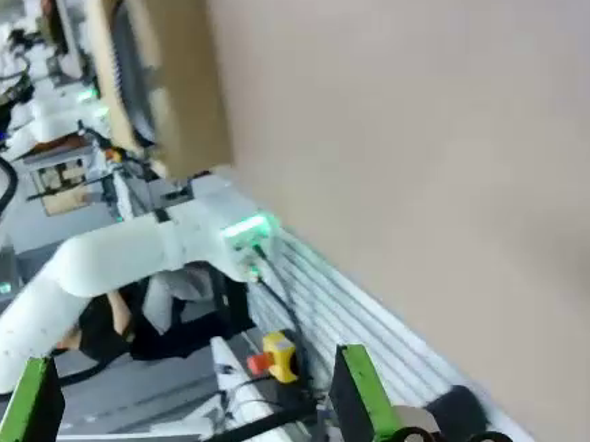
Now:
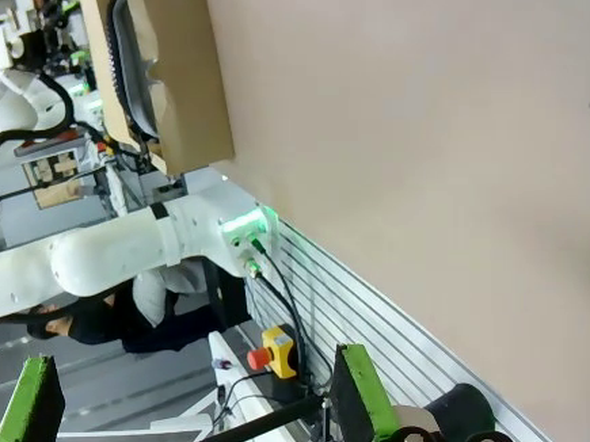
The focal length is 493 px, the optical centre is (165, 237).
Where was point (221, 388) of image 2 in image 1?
[224, 393]
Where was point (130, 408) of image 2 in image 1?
[136, 415]
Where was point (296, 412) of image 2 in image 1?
[295, 414]
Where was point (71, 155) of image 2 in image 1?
[79, 162]
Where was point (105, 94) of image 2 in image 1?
[110, 101]
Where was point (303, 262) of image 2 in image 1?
[303, 267]
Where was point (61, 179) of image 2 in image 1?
[69, 186]
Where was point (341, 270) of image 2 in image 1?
[340, 274]
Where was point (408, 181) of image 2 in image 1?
[395, 181]
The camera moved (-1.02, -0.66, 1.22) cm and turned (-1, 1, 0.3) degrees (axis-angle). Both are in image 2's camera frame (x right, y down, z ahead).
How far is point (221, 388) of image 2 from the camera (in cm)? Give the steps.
Same point in image 1: (224, 393)
Lens distortion: too large to triangulate
Depth ≈ 117.8 cm
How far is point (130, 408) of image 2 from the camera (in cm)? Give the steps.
Same point in image 1: (136, 415)
Lens distortion: too large to triangulate
Depth ≈ 424.2 cm
